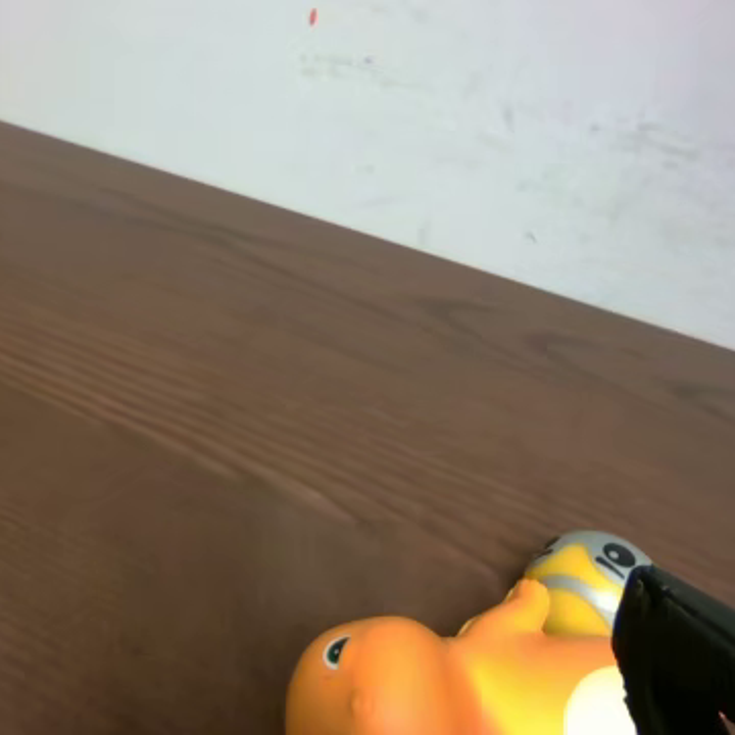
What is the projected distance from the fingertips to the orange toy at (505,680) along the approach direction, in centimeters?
Approx. 7.4 cm.
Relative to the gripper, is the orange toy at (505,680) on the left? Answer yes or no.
No.
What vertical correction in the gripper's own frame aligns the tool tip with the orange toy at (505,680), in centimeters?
Down 10.9 cm.
